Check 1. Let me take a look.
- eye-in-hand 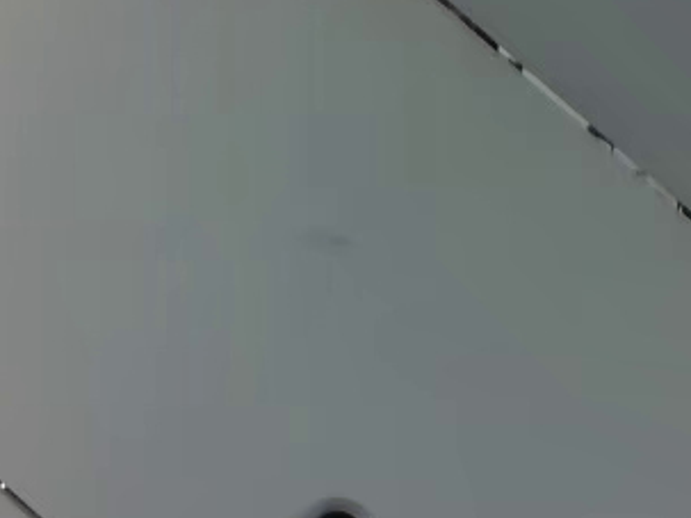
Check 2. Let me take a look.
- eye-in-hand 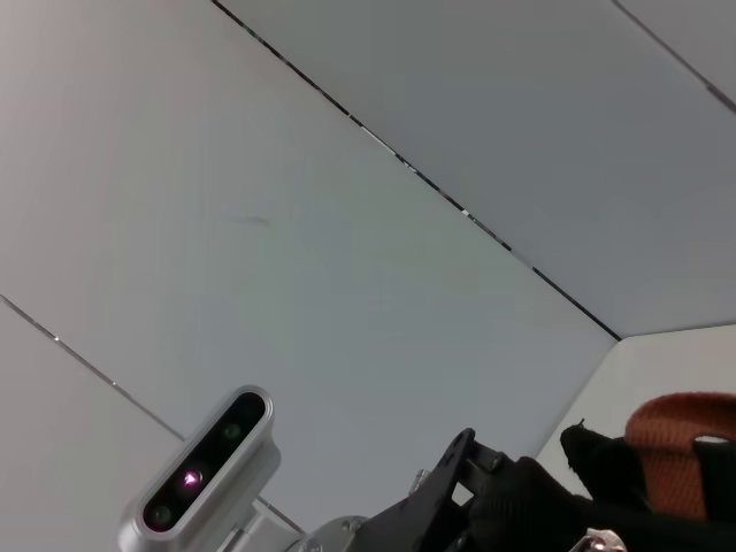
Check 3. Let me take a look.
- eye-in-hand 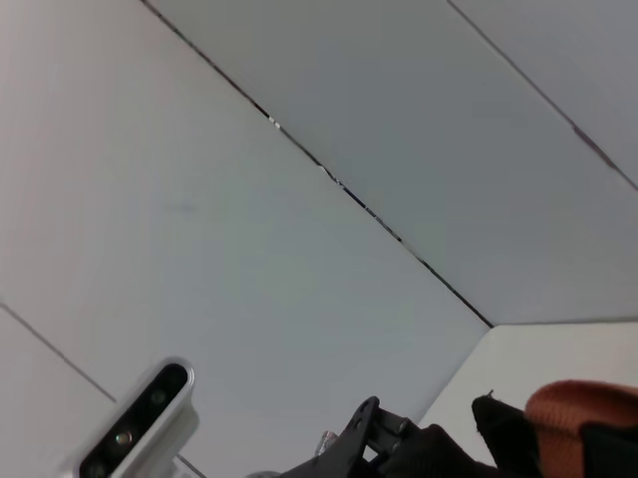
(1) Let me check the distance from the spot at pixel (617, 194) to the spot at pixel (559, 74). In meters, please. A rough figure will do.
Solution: Straight line: 0.12 m.
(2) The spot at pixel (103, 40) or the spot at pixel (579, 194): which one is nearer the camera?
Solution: Pretty sure it's the spot at pixel (579, 194).
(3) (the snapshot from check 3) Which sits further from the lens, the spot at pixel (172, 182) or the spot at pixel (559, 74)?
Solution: Farther: the spot at pixel (172, 182)
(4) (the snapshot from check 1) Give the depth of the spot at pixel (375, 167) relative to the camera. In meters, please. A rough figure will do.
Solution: Close to 0.87 m.
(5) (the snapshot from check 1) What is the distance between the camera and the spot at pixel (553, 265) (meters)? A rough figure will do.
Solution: Maybe 0.87 m.
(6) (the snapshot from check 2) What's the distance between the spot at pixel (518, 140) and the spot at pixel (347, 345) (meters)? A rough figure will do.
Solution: Close to 0.31 m.
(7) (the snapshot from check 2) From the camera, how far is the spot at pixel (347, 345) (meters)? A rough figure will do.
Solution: 0.80 m.
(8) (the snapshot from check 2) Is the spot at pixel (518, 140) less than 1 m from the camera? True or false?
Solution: True.
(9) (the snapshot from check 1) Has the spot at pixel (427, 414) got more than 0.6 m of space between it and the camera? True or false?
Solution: True.
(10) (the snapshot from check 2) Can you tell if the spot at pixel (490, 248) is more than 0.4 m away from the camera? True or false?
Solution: True.
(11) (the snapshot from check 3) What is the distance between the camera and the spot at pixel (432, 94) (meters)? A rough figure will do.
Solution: About 0.56 m from the camera.
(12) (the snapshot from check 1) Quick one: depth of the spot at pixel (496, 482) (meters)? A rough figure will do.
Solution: Roughly 0.84 m from the viewpoint.
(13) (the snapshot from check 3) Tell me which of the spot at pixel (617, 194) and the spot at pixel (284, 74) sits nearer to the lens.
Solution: The spot at pixel (617, 194) sits closer.
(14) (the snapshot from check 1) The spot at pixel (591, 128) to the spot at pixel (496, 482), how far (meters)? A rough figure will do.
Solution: It comes to 0.23 m.
